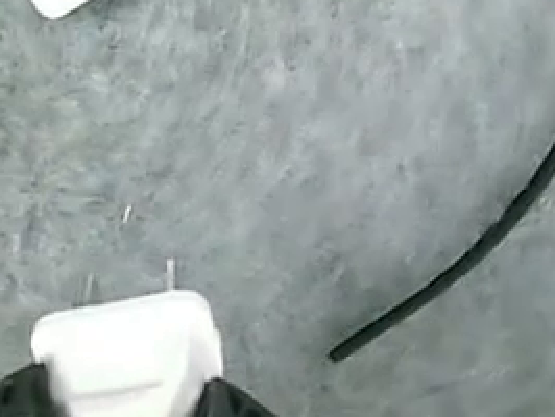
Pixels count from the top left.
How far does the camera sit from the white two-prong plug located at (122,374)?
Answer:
I'd estimate 123 millimetres.
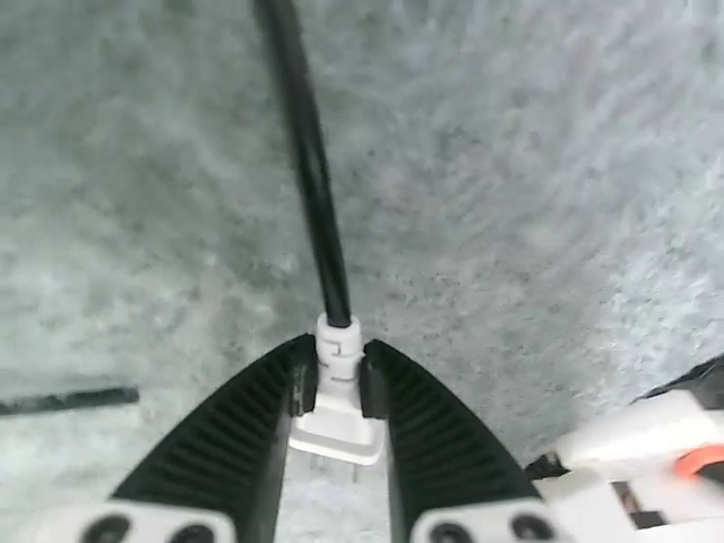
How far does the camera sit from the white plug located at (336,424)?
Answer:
I'd estimate 127 millimetres.
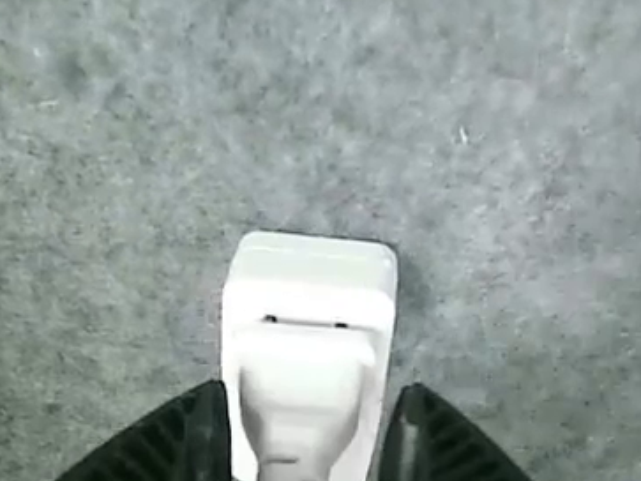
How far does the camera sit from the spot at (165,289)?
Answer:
I'd estimate 159 millimetres.
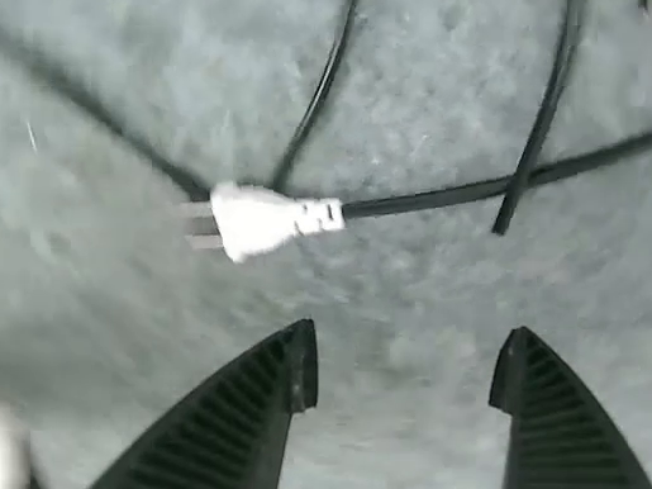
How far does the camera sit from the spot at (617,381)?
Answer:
I'd estimate 208 millimetres.
